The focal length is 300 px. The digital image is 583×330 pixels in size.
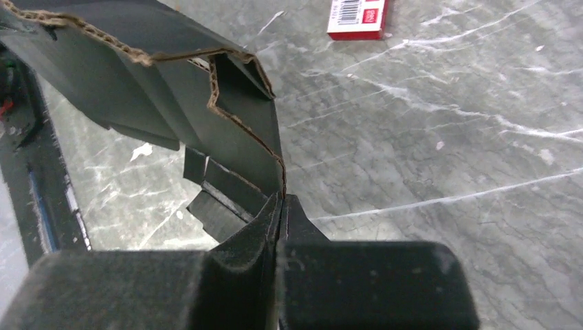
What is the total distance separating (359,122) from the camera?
0.211 m

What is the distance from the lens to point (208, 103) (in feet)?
0.489

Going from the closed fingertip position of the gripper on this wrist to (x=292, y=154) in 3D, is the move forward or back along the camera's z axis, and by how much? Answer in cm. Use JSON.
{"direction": "forward", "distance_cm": 8.3}

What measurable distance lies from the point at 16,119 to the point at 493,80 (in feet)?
1.803

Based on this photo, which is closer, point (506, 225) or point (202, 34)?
point (202, 34)

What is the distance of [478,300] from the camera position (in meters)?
0.174

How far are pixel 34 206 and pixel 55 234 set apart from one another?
5.6 cm

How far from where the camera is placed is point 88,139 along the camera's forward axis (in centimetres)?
34.6

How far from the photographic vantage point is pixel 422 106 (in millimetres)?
194

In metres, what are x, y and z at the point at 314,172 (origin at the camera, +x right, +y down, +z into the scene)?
(0.013, 0.007, 0.223)

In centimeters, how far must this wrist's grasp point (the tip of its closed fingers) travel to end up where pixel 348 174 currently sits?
7.7

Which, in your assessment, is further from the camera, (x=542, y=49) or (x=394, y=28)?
(x=394, y=28)

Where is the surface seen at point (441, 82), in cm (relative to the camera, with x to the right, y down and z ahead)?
(9.3, -5.2, 19.0)

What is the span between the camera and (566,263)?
15.8 centimetres

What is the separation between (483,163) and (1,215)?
581 mm

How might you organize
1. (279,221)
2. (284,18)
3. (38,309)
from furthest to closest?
(284,18) > (279,221) > (38,309)

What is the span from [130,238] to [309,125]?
222mm

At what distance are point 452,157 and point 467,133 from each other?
1.7 centimetres

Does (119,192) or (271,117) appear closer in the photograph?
(271,117)

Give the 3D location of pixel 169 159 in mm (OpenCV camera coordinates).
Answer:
(-123, -4, 288)

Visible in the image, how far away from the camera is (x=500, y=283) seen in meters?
0.170

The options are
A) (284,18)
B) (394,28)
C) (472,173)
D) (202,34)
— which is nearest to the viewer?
(202,34)

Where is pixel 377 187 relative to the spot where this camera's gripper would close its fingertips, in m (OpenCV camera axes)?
(0.061, -0.003, 0.054)

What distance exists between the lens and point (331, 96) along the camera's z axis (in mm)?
221

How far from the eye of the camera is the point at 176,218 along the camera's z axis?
0.279 meters

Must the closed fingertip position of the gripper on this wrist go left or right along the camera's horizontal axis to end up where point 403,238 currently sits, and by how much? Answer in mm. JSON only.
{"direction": "right", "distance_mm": 75}

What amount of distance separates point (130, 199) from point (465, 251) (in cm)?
30.4
